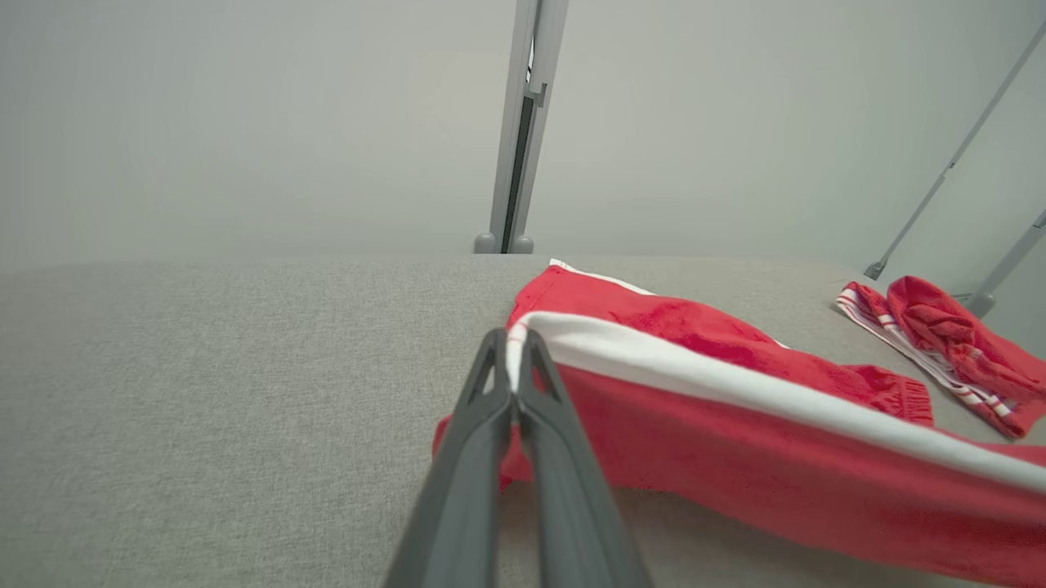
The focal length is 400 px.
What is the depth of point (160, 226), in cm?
62.1
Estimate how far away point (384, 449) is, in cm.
22.2
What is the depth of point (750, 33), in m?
0.657
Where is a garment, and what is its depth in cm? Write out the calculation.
Pixel: (935, 344)
Opposite edges: (928, 372), (971, 314)
Apparent size = √((971 - 928)² + (372 - 314)²) = 72 px
True size ≈ 6.3 cm
Depth = focal length × true size / apparent size = 400 × 6.3 / 72 = 35.0 cm
